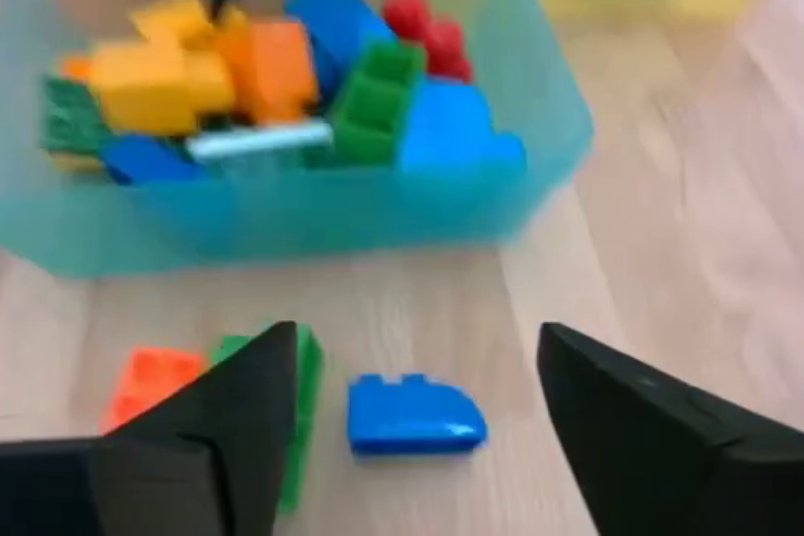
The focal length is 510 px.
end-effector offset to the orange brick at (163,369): left: 9 cm, down: 5 cm and forward: 7 cm
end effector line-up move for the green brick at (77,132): left: 15 cm and up: 3 cm
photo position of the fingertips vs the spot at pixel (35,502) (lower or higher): higher
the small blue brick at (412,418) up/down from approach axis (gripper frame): down: 5 cm
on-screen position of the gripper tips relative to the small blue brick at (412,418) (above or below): above
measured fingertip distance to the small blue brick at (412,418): 7 cm
